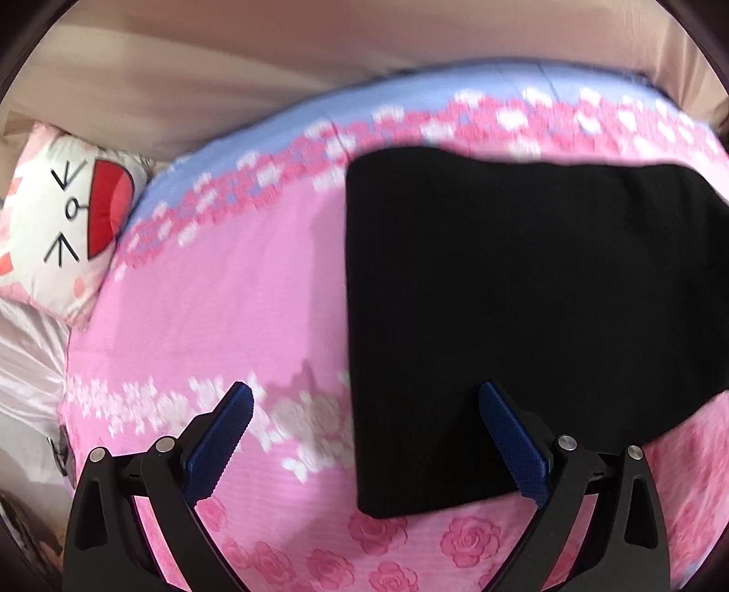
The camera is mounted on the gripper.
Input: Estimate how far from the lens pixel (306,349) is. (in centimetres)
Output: Around 19.1 centimetres
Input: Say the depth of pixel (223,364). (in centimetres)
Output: Around 20.6 centimetres
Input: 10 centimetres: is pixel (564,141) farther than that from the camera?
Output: Yes
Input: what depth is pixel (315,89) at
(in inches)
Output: Around 12.0 inches
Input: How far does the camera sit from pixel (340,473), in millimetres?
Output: Around 153 millimetres
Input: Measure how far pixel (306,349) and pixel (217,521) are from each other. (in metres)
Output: Around 0.170 metres
